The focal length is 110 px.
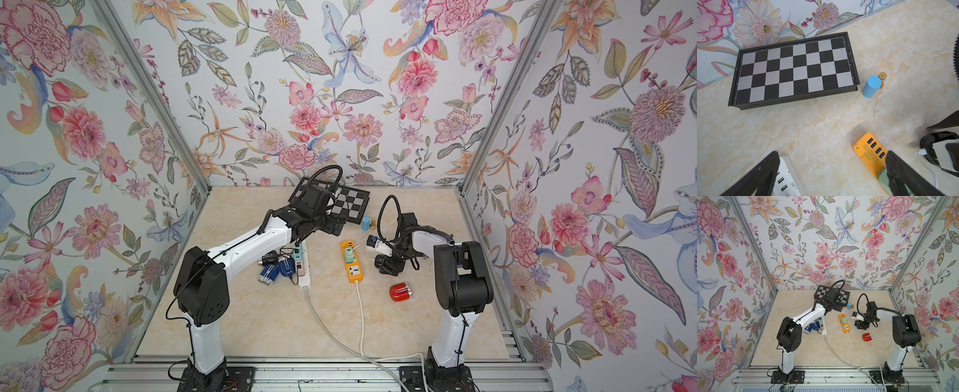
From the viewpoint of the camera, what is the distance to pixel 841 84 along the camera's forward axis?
25.9 centimetres

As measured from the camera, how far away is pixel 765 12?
27.6cm

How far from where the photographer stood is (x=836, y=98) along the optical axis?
28.9 centimetres

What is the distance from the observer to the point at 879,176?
0.191 metres

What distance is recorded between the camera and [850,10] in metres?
0.365

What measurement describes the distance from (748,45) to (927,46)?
52.4 cm

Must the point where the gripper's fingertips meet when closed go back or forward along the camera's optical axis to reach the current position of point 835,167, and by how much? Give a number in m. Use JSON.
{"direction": "forward", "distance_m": 0.144}

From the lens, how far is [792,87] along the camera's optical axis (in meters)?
0.269

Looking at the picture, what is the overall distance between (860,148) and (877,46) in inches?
11.05

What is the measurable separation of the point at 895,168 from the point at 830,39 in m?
0.305

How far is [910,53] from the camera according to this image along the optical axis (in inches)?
12.13

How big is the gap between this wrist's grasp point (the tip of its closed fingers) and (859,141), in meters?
0.144

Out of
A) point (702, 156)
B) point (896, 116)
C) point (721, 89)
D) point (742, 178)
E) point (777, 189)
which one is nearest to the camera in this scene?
point (742, 178)

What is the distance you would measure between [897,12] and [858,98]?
33.1 cm

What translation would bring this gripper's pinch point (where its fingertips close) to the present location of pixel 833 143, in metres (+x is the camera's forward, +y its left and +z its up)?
(0.159, -0.009, -0.051)

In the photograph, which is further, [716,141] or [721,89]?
[721,89]

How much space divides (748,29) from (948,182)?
1.819 feet

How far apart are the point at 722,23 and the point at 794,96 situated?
228 mm

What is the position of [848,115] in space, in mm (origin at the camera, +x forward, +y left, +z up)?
(272, -51, -39)

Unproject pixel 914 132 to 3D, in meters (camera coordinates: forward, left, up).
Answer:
(0.244, -0.197, -0.073)

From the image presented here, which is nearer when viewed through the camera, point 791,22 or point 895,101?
point 895,101

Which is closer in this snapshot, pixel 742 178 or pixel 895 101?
pixel 742 178

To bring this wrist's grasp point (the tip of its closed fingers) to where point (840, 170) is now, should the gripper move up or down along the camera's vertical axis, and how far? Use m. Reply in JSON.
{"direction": "down", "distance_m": 0.097}

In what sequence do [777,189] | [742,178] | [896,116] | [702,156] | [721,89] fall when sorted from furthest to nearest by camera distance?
[721,89]
[702,156]
[896,116]
[777,189]
[742,178]

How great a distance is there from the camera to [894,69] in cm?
29.8

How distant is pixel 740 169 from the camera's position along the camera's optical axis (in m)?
0.260

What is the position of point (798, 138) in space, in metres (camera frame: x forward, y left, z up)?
(0.267, 0.070, -0.090)
